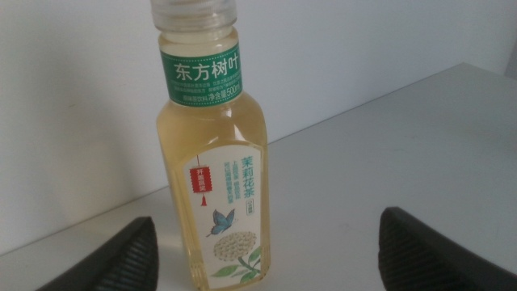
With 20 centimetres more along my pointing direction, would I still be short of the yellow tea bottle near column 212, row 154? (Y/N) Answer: N.
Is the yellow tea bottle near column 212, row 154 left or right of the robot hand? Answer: Left.
